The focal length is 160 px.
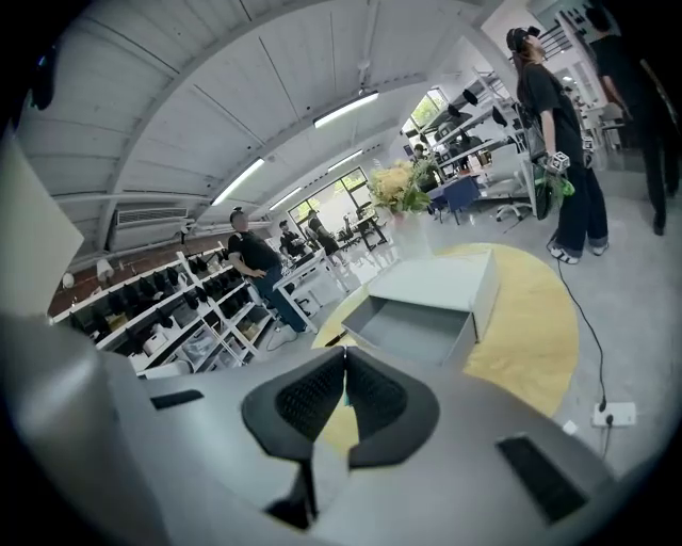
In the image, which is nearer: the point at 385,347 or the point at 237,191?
the point at 385,347

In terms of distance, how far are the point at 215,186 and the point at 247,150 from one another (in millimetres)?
951

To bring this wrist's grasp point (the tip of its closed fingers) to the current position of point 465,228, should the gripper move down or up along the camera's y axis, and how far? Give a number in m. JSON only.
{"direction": "up", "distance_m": 0.658}

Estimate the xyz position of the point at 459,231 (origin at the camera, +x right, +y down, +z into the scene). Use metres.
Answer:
(1.704, -0.550, 2.093)

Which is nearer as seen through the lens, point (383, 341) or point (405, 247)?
point (383, 341)

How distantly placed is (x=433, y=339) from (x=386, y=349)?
0.089m

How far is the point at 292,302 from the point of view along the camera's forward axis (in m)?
1.740

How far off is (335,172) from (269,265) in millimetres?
4223

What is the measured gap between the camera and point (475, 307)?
6.85 inches

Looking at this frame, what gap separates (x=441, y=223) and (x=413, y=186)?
10.059ft

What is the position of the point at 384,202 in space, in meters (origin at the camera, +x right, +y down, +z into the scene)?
(0.088, -0.155, 0.353)

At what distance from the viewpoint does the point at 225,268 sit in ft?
8.461

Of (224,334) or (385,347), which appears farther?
(224,334)

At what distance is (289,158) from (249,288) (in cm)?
304.8

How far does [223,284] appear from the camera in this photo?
237.0 cm

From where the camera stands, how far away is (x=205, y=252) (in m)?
2.269

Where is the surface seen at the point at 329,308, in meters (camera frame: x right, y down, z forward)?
(-0.248, 0.598, 2.328)

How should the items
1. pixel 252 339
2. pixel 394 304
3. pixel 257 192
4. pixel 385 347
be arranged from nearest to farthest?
pixel 385 347 < pixel 394 304 < pixel 252 339 < pixel 257 192

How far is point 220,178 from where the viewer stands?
2261mm

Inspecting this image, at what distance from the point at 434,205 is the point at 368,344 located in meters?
3.218

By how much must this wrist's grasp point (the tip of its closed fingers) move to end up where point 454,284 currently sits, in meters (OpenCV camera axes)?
(0.177, -0.028, 0.118)

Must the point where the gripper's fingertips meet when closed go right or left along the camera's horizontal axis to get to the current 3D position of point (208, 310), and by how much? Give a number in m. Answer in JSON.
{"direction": "left", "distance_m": 2.000}

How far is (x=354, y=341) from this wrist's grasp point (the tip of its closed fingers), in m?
0.285

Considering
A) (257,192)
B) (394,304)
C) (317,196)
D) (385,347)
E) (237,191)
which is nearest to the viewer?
(385,347)

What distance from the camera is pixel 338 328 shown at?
17.34 inches

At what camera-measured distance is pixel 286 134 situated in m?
2.200

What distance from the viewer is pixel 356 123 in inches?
118.31
